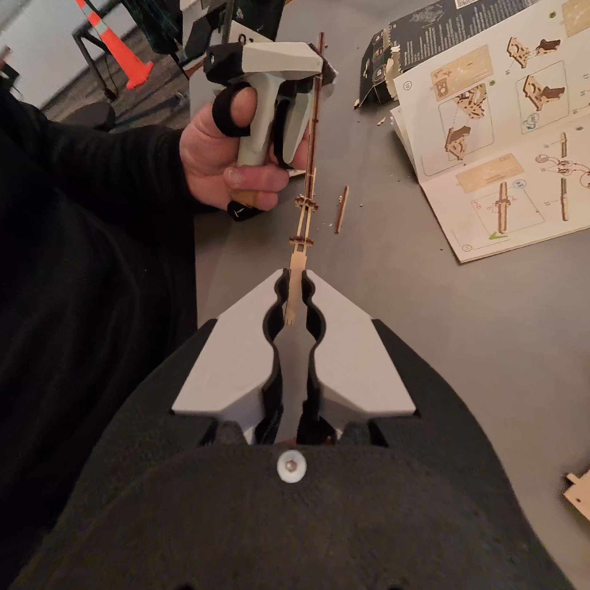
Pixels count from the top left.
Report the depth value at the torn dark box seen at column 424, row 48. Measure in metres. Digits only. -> 0.249
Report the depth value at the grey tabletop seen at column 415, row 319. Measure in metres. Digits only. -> 0.189
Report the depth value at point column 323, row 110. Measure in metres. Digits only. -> 0.321
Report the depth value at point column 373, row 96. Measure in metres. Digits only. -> 0.293
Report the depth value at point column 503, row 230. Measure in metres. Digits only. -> 0.186
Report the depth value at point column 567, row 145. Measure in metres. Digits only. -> 0.186
